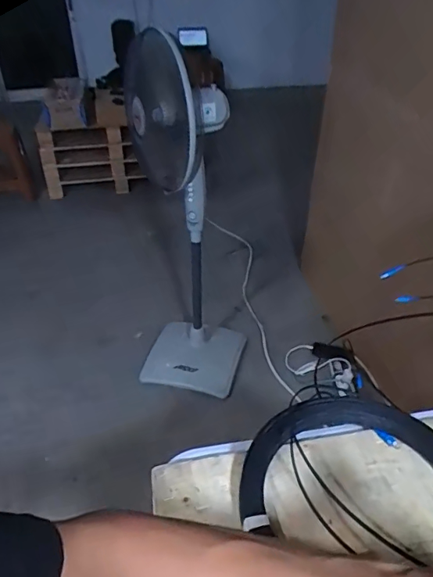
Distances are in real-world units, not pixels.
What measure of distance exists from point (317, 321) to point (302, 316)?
3.23 inches

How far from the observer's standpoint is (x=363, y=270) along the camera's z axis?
1942 mm

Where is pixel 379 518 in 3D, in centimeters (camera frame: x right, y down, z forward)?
(22.2, 31.4, 62.8)

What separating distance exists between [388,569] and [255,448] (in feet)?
1.098

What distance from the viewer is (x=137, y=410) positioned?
5.944ft

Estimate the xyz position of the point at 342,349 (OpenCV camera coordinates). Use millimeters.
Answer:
(501, 243, 1826)

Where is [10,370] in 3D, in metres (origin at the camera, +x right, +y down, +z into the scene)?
(-0.868, 0.347, 1.938)

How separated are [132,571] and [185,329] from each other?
164.9cm

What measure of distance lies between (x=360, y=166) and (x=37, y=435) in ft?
5.325

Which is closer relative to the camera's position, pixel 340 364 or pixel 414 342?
pixel 414 342

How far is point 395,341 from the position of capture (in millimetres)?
1547

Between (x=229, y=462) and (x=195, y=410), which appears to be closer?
(x=229, y=462)

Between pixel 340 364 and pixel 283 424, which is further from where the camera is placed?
pixel 340 364

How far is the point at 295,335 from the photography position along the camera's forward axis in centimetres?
227.5

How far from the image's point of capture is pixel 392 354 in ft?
5.169

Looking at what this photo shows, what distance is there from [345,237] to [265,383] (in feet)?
2.327

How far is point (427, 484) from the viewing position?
64.8 cm

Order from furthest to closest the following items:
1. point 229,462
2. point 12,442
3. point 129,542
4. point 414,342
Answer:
point 12,442
point 414,342
point 229,462
point 129,542

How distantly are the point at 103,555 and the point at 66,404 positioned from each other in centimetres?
157.6

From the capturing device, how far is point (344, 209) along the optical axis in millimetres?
1927

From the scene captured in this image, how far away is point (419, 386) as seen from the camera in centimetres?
153.3

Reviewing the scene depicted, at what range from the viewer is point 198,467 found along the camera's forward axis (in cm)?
67.5

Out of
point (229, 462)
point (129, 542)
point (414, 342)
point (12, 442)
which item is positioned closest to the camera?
point (129, 542)
